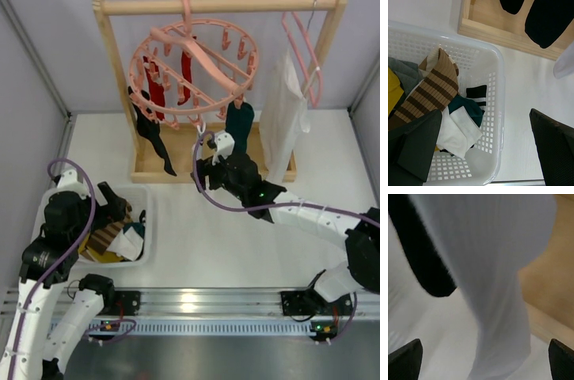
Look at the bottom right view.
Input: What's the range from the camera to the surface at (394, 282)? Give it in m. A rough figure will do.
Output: Depth: 0.40 metres.
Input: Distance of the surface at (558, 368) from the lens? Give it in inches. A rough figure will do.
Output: 5 inches, roughly.
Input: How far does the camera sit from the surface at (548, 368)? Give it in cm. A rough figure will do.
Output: About 31 centimetres from the camera.
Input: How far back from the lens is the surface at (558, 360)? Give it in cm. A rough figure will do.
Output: Maybe 13 centimetres.
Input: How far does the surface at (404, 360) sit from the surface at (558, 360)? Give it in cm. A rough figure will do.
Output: Close to 8 centimetres.
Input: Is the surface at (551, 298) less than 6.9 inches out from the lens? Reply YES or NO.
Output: NO
